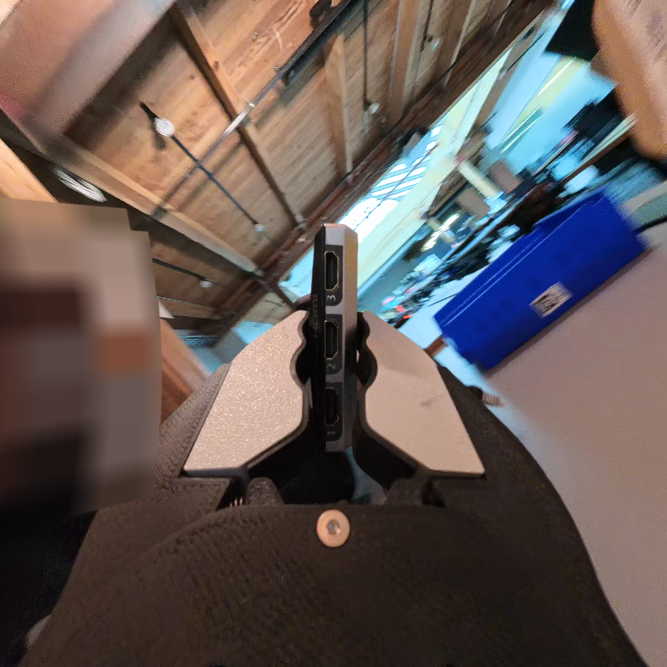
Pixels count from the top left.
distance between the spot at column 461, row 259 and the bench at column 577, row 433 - 398 centimetres.
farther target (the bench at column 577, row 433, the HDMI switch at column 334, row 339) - The bench.
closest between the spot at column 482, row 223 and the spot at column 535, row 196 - The spot at column 535, row 196.
